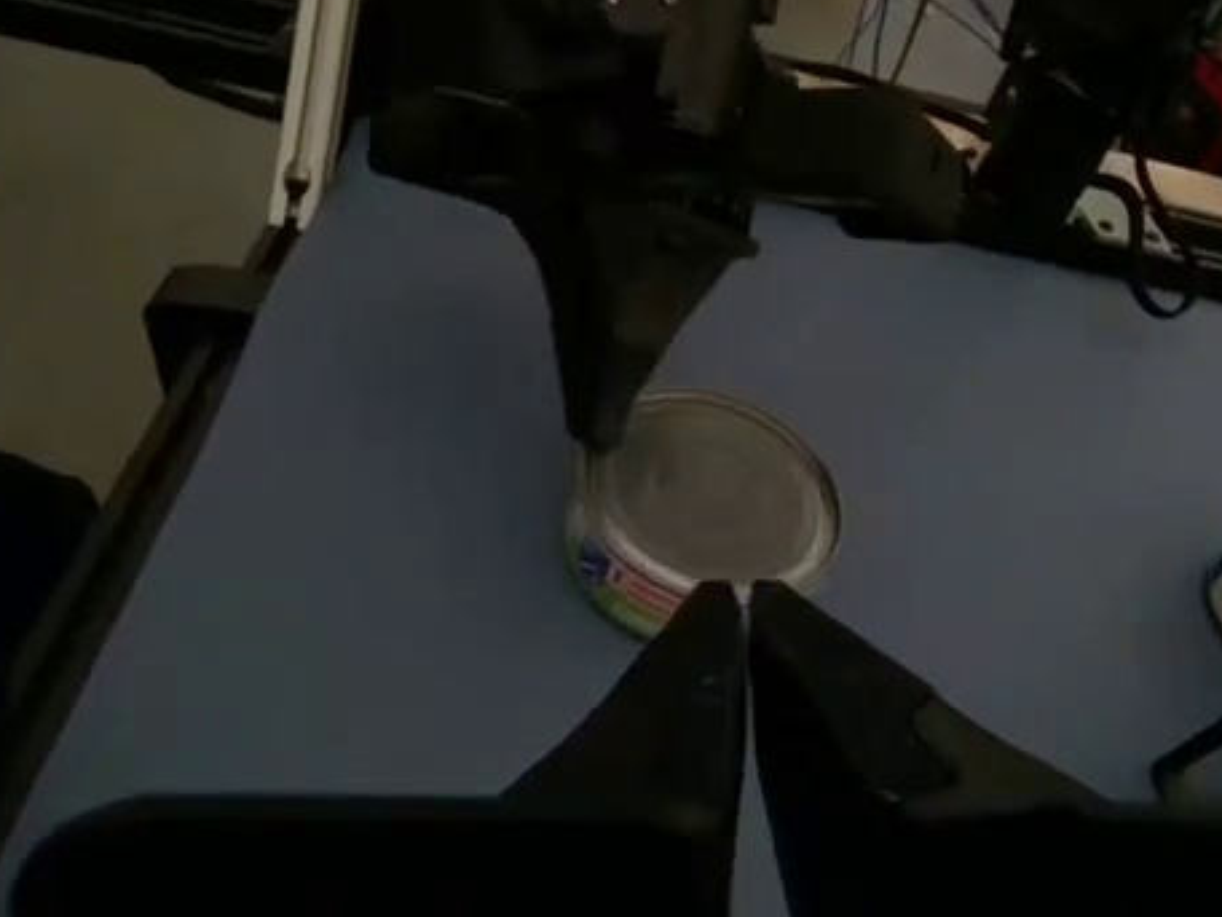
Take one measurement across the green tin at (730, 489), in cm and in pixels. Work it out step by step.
True size ≈ 8.8 cm
Edge pixels: (567, 543), (819, 461)
Size in the image = √((819 - 567)² + (543 - 461)²) = 265 px
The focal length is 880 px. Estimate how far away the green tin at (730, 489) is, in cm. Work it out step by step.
Depth = focal length · true size / size in the image = 880 · 8.8 / 265 = 29.2 cm
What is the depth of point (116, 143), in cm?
158.7
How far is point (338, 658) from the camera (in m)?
0.238
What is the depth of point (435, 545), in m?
0.270
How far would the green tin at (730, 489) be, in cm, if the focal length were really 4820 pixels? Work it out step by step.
Depth = focal length · true size / size in the image = 4820 · 8.8 / 265 = 160.1 cm
